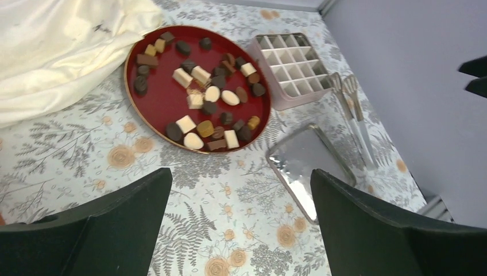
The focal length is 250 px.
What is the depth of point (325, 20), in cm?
92.0
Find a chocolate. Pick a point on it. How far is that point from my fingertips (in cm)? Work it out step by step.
Where the fingertips would meet: at (241, 172), depth ≈ 14.9 cm
Chocolate: at (173, 130), depth ≈ 43.2 cm
Forward = object depth - fingertip depth = 43.2 - 14.9 = 28.3 cm
Right of the fingertips ≈ -12.3 cm
Down from the fingertips ≈ -3.6 cm
Total distance = sqrt(forward^2 + right^2 + down^2) = sqrt(28.3^2 + (-12.3)^2 + (-3.6)^2) = 31.1 cm
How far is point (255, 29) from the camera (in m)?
0.675
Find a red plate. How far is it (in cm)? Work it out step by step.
Location: (161, 107)
Edge pixels: (128, 55), (266, 124)
Size in the image = sqrt((266 - 128)^2 + (124 - 55)^2) = 154 px
True size ≈ 29.7 cm
Distance = focal length * true size / size in the image = 250 * 29.7 / 154 = 48.2 cm
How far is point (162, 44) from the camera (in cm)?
49.0
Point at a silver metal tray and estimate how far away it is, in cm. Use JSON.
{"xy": [305, 152], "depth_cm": 56.9}
